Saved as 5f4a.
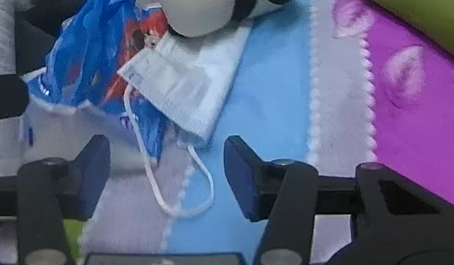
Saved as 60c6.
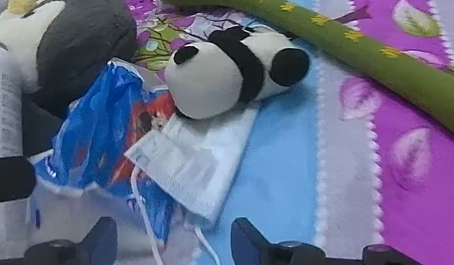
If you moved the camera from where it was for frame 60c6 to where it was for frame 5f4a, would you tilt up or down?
down
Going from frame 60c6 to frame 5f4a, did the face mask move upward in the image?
yes
